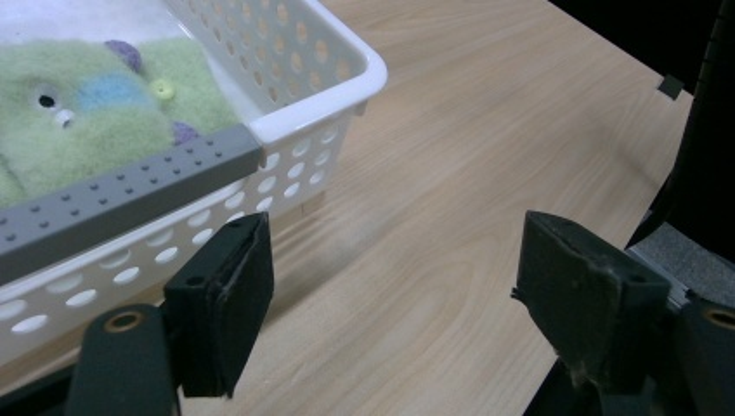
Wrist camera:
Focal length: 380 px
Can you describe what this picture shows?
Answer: An open dark gripper is over a wood-grain surface, next to a white plastic basket with holes in its sides and a fuzzy green item inside.
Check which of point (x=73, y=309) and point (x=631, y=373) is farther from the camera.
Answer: Point (x=73, y=309).
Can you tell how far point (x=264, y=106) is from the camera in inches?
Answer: 8.9 in.
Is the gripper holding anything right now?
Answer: No, its jaws are open with nothing between them.
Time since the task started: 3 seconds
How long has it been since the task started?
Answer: 3 seconds
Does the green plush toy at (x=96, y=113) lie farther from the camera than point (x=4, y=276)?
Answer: Yes.
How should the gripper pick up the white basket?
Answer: Grip it firmly by the rim and keep it level so that nothing inside falls out.
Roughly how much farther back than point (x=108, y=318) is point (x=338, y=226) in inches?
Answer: 5.4 in.
